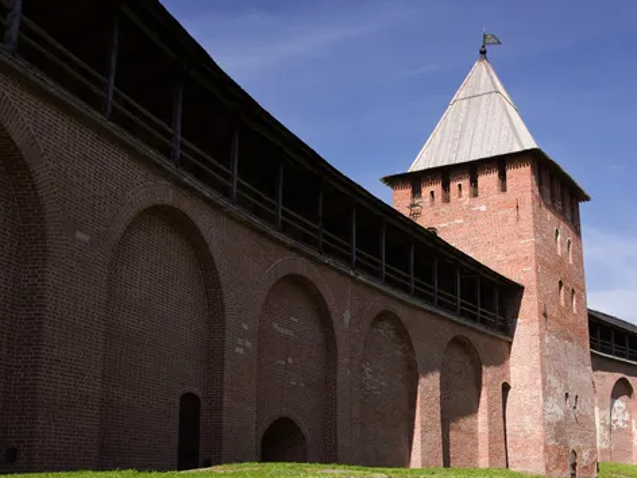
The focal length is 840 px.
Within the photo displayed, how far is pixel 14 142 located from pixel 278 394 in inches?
278

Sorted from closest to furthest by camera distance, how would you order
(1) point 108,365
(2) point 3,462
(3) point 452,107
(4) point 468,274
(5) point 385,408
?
(2) point 3,462 → (1) point 108,365 → (5) point 385,408 → (4) point 468,274 → (3) point 452,107

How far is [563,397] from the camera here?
25.4m

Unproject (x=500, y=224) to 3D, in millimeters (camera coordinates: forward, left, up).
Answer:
(25356, -5496, 429)

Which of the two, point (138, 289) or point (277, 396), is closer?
point (138, 289)

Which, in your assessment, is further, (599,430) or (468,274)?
(599,430)

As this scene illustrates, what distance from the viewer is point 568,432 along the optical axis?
25343mm

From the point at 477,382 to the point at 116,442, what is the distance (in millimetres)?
14102

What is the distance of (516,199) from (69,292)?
18.1m

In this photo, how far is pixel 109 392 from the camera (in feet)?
34.5

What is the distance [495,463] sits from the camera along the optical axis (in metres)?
22.7

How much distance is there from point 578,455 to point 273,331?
1513 cm

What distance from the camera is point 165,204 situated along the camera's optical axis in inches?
454

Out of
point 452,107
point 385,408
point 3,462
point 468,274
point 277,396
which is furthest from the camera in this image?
point 452,107

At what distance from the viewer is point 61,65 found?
983 cm

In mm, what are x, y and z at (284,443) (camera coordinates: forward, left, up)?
(15103, 618, -3676)

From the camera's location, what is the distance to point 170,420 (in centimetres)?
1165

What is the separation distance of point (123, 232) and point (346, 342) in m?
6.73

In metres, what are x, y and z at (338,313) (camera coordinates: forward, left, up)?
(16.23, -0.38, -1.45)

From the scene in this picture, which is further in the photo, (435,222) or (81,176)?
(435,222)

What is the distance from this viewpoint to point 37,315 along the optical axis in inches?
356

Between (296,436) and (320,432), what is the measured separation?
2.28ft

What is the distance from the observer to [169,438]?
1154 centimetres
